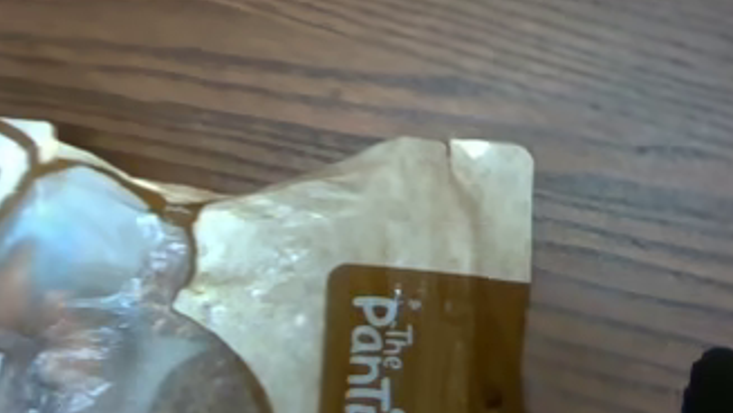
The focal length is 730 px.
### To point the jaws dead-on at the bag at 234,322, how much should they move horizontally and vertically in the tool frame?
left by 32 millimeters, then down by 73 millimeters

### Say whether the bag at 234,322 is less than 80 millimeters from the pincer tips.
no

